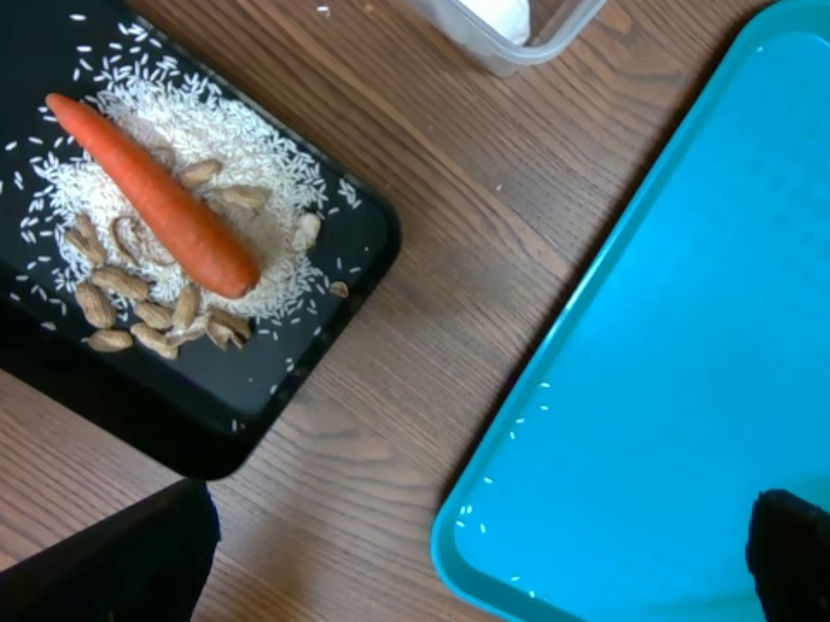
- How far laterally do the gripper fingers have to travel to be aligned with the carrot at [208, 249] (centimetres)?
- left: 13.7 centimetres
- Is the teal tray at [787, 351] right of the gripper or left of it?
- right
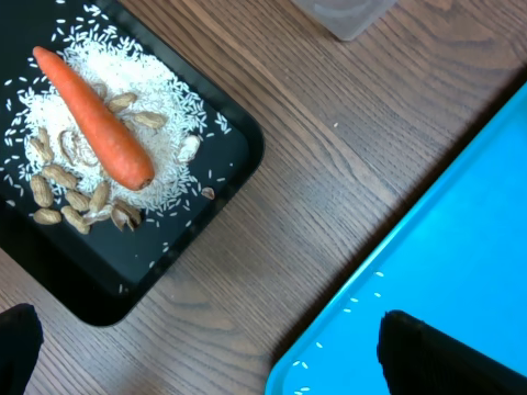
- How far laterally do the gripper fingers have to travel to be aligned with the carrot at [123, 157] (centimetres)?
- left: 5.8 centimetres
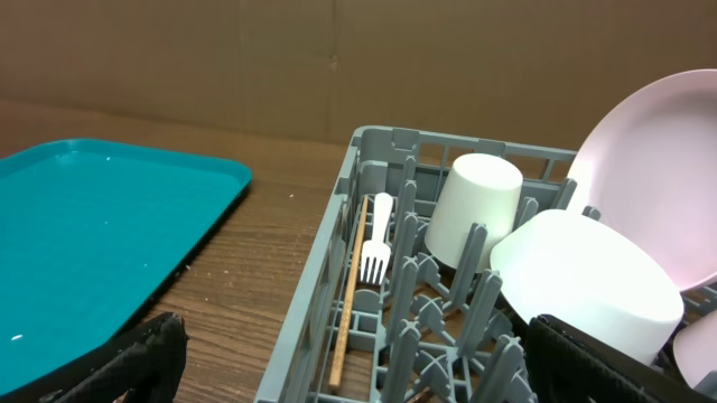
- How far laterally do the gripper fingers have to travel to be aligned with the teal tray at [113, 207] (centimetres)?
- left: 27.2 centimetres
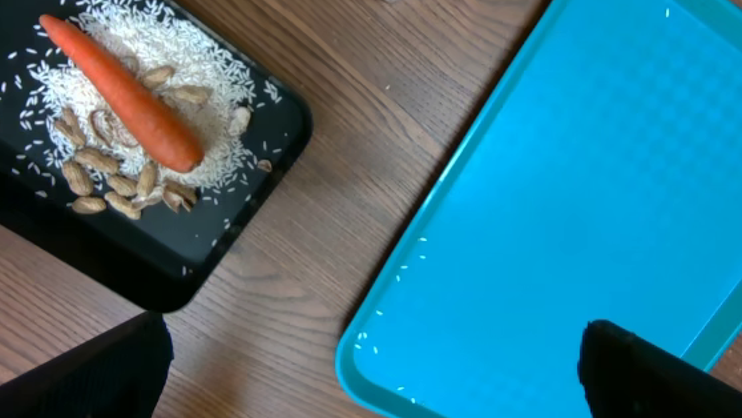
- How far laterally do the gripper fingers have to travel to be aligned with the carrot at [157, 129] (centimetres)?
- left: 14.1 centimetres
